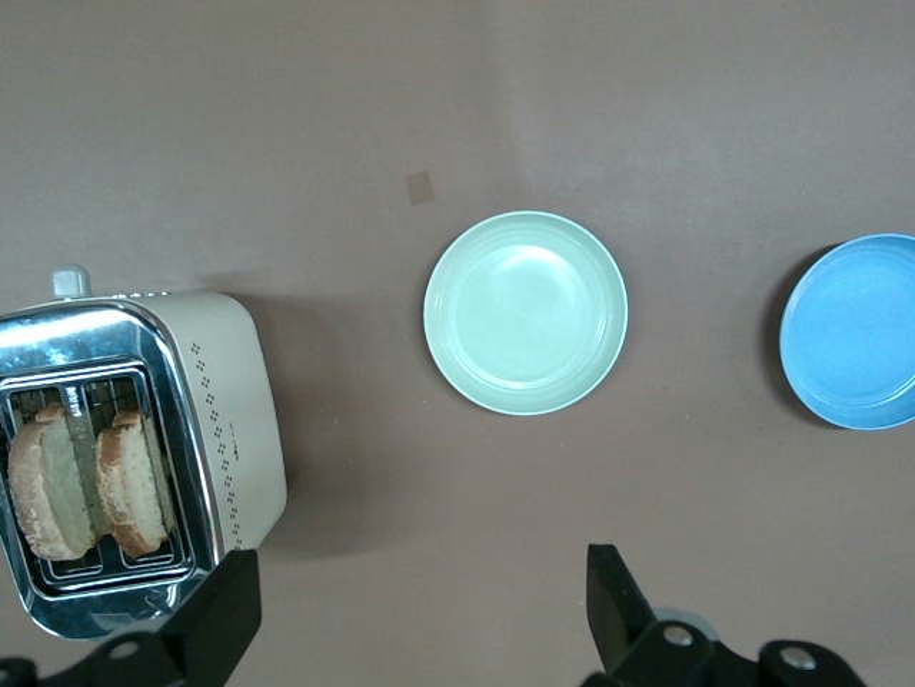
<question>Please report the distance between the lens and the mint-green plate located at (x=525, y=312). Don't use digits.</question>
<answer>Twenty-two inches.</answer>
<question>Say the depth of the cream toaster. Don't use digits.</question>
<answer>Eighteen inches.</answer>
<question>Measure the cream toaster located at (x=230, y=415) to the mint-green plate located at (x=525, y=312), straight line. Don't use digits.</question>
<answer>Eleven inches.</answer>
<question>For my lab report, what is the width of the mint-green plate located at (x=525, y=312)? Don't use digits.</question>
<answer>Eight inches.</answer>
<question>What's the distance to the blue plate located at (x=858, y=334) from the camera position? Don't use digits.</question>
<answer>Twenty-two inches.</answer>
